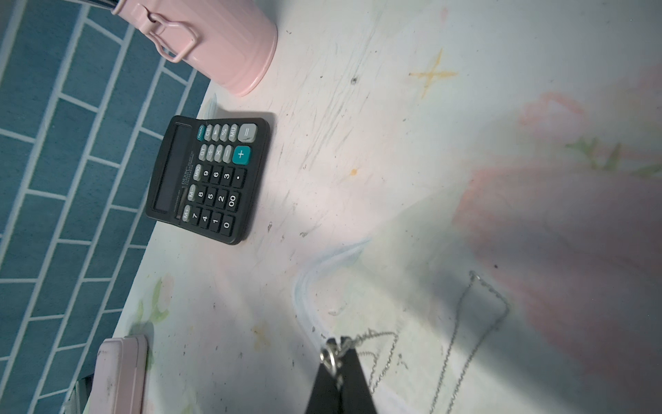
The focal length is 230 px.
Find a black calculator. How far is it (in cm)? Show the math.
Pixel: (212, 153)
Opposite edges: (191, 230), (221, 119)
Span in pixels = √((221 − 191)² + (230 − 119)²) = 115 px
Actual span ≈ 11.7 cm
Distance = focal length × actual span / span in pixels = 230 × 11.7 / 115 = 23.4 cm
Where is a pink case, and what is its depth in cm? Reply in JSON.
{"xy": [221, 35], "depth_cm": 21.7}
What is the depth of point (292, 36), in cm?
24.6
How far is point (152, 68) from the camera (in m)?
0.342
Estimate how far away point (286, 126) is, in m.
0.223
